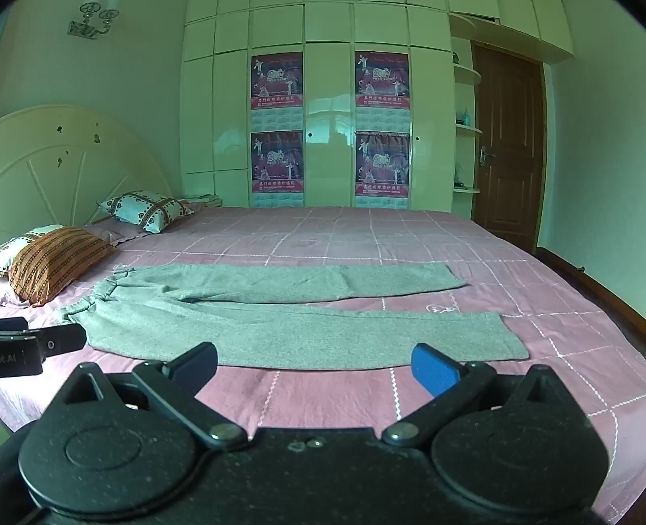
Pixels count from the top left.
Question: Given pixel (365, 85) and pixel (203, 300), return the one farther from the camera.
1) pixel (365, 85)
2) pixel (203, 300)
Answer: 1) pixel (365, 85)

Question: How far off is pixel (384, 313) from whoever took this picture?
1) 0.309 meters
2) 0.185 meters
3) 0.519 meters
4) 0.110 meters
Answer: 3) 0.519 meters

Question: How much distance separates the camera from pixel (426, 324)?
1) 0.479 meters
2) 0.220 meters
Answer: 1) 0.479 meters

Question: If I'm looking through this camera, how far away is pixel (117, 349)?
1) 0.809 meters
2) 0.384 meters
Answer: 2) 0.384 meters

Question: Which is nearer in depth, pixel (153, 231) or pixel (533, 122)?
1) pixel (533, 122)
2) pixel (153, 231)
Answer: 2) pixel (153, 231)

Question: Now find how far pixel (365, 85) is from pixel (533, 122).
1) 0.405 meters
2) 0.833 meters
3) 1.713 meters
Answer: 3) 1.713 meters

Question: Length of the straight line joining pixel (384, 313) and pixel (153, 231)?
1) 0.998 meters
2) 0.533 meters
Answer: 1) 0.998 meters

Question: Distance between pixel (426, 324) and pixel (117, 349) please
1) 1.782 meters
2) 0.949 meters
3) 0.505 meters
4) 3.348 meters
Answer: 3) 0.505 meters

